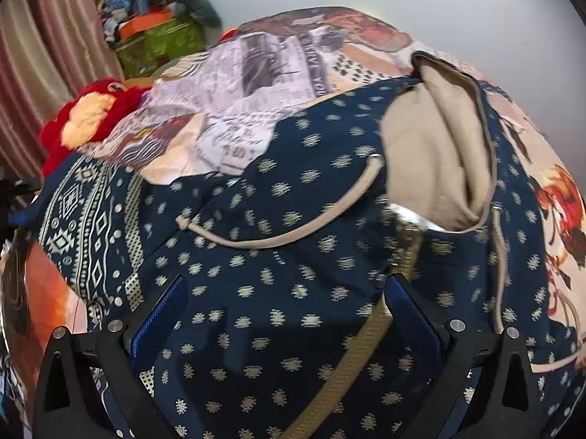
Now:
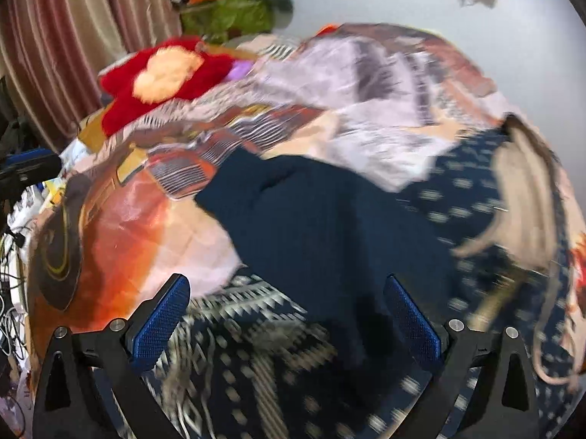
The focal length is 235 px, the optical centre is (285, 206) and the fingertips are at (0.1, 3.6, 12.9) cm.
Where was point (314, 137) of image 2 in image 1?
[185, 143]
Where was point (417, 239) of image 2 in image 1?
[254, 223]
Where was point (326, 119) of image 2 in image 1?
[193, 123]
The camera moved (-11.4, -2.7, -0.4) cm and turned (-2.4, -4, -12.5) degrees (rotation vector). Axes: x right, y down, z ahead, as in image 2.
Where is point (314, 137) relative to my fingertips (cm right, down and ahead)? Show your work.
Same point in image 1: (185, 143)
Lens distortion: too large to triangulate
Estimated depth ≈ 25.8 cm
Right of the camera ≈ 3.3 cm
Down from the camera ≈ -7.9 cm
Offset = (right, down, depth) − fingertips = (3.3, -7.9, 25.8) − (0.1, 3.6, 12.9) = (3.2, -11.5, 12.9) cm
If I closed now, would that point be between the fingertips? no
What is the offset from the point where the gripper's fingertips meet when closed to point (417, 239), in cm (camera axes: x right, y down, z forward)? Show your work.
Same point in image 1: (254, 223)
Lens distortion: too large to triangulate
Estimated depth ≈ 16.1 cm
Right of the camera ≈ 10.3 cm
Down from the camera ≈ 2.5 cm
Offset = (right, down, depth) − fingertips = (10.3, 2.5, 16.1) − (0.1, 3.6, 12.9) = (10.2, -1.1, 3.2) cm
If I closed now, would that point be between the fingertips? no
